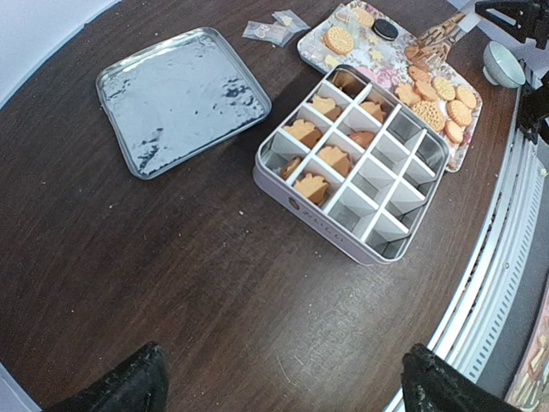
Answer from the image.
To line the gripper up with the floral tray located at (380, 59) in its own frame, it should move 14.9 cm right and 14.7 cm up.
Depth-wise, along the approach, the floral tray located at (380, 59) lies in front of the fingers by 39.8 cm.
